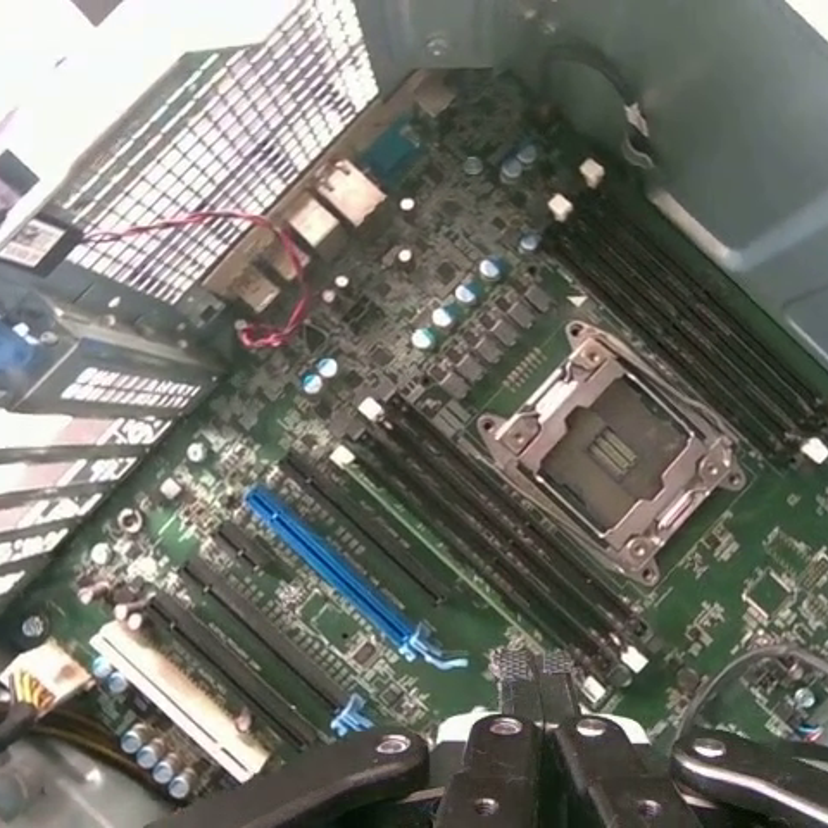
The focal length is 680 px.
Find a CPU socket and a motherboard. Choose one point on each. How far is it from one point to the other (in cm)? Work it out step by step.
CPU socket: at (623, 456), depth ≈ 29.4 cm
Motherboard: at (533, 435), depth ≈ 28.9 cm
Difference in the image plane ≈ 4.0 cm
Depth difference = 29.4 - 28.9 = 0.5 cm
Distance = sqrt(difference in the image plane^2 + depth difference^2) = sqrt(4.0^2 + 0.5^2) = 4.0 cm
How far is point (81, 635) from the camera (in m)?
0.286
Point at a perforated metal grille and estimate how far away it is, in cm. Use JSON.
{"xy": [232, 128], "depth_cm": 20.1}
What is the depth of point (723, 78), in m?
0.205
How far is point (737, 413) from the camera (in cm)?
29.4
